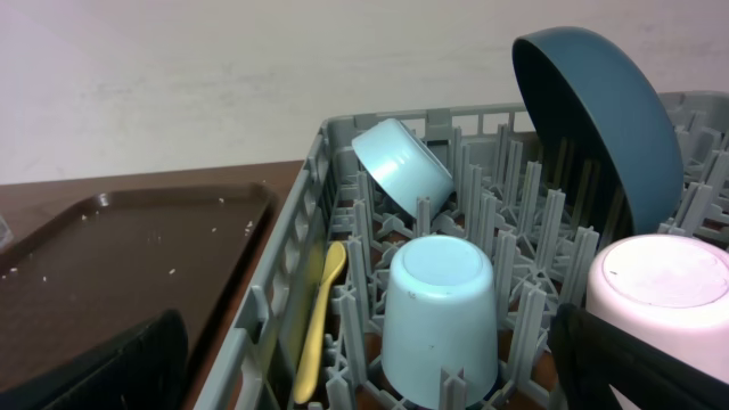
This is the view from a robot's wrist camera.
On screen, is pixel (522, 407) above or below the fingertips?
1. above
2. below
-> 2
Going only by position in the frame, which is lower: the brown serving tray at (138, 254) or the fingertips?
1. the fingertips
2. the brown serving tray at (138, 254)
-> 1
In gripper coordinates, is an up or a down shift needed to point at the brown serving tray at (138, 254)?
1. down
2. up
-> 1
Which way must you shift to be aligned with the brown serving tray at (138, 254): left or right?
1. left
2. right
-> 1
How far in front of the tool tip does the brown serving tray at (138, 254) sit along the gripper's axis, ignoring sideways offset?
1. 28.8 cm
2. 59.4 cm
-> 1
